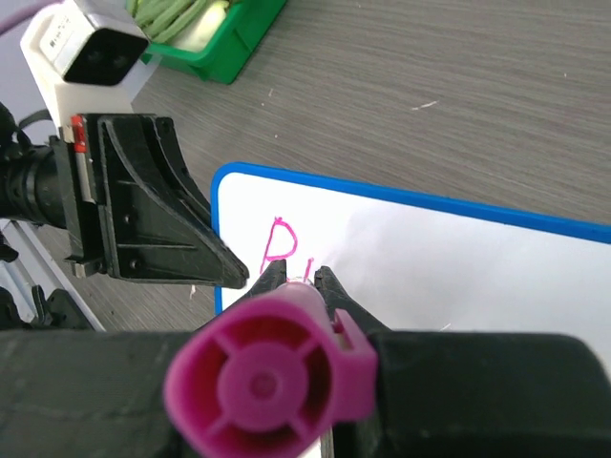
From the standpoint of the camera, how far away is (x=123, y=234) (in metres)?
0.224

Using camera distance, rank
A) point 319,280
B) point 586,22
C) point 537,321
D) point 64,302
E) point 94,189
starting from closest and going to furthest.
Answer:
point 319,280 → point 537,321 → point 94,189 → point 586,22 → point 64,302

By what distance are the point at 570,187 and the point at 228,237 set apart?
0.818 ft

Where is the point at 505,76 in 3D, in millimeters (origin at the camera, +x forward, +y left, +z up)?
(326, -175, 134)

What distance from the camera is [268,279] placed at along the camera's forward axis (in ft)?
0.409

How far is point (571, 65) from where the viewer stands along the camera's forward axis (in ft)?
1.002

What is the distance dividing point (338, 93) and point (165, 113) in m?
0.259

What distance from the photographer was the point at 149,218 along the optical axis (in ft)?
0.741

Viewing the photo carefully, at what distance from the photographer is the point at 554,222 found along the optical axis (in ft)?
0.452

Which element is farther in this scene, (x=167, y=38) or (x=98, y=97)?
(x=167, y=38)

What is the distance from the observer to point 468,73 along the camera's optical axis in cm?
34.3

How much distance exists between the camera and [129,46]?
213 mm

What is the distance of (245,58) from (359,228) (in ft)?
1.232

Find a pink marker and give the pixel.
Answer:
(272, 382)

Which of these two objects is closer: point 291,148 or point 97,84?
point 97,84

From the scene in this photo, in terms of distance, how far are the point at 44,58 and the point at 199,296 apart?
244 millimetres

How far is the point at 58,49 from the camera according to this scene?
0.642 feet

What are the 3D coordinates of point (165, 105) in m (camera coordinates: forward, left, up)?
(0.523, 0.199, 0.174)
